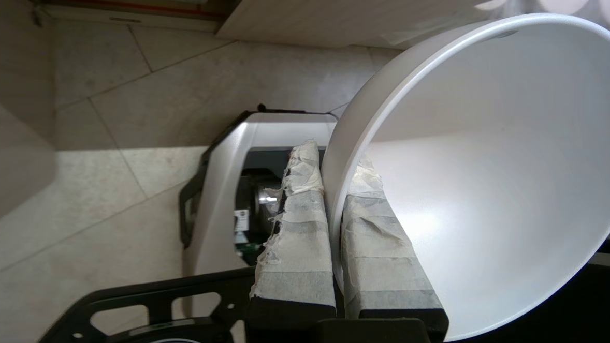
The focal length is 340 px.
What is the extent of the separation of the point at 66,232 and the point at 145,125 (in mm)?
382

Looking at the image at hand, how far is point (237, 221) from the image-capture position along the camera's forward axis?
0.913 metres

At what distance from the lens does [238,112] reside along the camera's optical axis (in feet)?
3.559

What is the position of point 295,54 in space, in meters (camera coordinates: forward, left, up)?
(1.123, 0.030, 0.391)

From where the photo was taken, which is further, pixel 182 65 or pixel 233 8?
pixel 182 65

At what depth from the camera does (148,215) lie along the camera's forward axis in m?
1.030

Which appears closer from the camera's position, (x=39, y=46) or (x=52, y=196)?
(x=39, y=46)

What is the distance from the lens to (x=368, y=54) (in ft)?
4.024

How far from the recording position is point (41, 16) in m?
0.740

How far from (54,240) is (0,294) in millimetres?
195

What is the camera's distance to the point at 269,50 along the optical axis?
1.088 m

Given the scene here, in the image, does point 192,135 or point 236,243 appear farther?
point 192,135

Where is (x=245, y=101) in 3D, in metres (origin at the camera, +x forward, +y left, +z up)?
(1.087, 0.192, 0.228)

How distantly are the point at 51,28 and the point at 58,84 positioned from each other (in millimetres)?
143

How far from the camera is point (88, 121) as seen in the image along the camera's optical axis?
0.927 m

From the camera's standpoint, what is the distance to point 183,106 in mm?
1018

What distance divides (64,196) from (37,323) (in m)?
0.386
